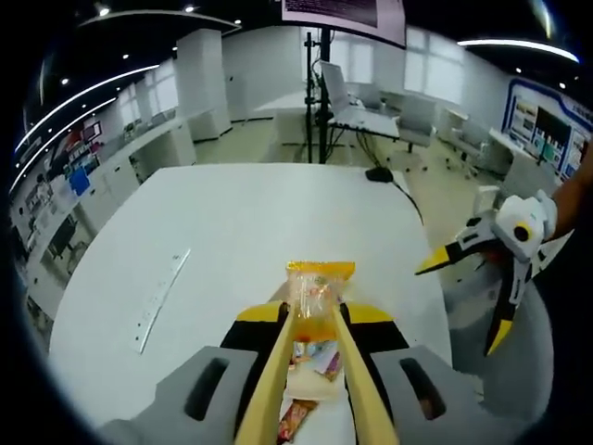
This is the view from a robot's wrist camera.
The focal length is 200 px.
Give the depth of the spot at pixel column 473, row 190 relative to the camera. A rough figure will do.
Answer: Close to 1.90 metres.
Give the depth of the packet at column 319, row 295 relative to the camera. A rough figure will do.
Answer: Close to 0.13 metres.
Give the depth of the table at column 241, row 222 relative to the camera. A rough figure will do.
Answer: Close to 0.48 metres.
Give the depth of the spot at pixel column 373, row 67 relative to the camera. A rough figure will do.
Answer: Close to 3.00 metres.
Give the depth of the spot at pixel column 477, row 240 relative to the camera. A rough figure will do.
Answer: Close to 0.19 metres.
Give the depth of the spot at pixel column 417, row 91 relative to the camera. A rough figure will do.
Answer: Close to 3.12 metres.
